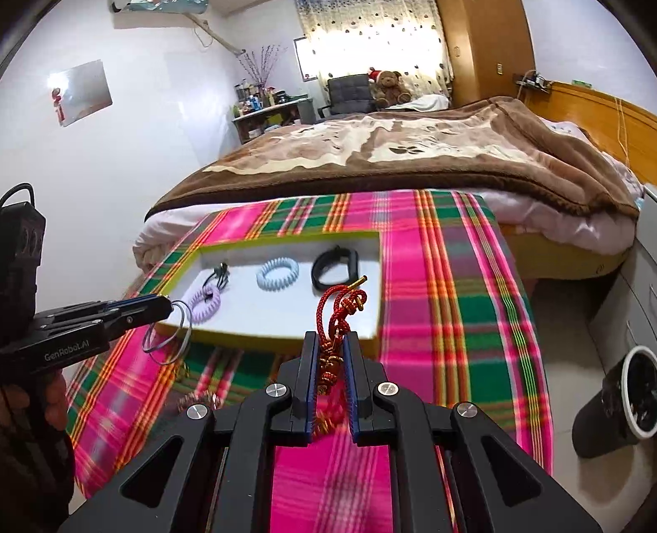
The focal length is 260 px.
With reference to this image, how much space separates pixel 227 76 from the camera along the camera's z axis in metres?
1.997

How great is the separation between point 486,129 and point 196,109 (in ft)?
7.112

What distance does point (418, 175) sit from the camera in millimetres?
526

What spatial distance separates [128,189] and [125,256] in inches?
16.60

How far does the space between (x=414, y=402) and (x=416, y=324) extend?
16.9 centimetres

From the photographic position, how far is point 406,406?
0.213ft

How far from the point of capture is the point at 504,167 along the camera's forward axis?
1.525 ft

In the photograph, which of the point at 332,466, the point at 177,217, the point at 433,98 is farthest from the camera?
the point at 433,98

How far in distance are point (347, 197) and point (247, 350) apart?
32.1cm

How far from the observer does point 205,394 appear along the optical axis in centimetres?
20.6

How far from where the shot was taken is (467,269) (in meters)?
0.262

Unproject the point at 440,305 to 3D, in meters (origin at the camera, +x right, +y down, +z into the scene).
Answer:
(0.110, 0.038, 0.234)

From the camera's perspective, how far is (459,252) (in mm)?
286

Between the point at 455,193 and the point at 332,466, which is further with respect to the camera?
the point at 455,193

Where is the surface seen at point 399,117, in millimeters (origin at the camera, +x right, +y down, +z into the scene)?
(474, -1009, 1484)

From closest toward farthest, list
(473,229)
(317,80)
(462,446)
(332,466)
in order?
(462,446), (332,466), (473,229), (317,80)

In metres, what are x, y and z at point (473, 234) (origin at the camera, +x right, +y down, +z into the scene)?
(0.194, -0.045, 0.306)

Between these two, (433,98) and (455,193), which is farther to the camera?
(433,98)

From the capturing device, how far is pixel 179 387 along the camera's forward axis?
0.214 meters

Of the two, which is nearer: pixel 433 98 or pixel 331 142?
pixel 331 142

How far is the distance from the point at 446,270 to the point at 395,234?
0.319ft

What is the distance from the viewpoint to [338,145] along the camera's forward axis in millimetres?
1028

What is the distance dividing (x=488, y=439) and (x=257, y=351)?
0.738 feet
